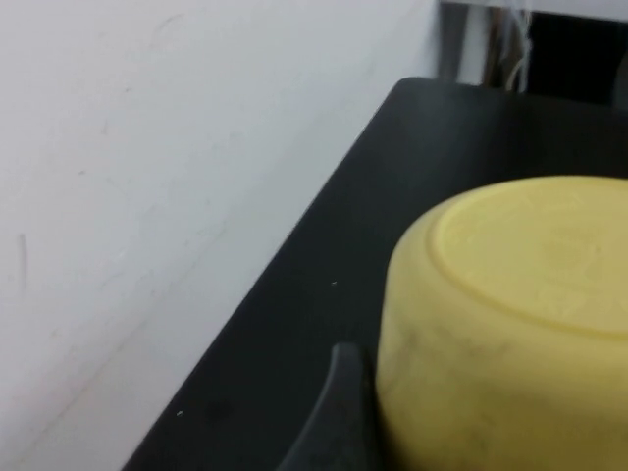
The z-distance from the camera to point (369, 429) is 8.5 centimetres.
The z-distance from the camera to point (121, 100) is 31.0 centimetres.
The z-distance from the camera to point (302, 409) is 41.3 centimetres.
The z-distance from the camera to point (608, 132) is 69.0 centimetres.
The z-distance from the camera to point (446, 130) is 70.2 centimetres.
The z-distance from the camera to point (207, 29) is 36.3 centimetres.
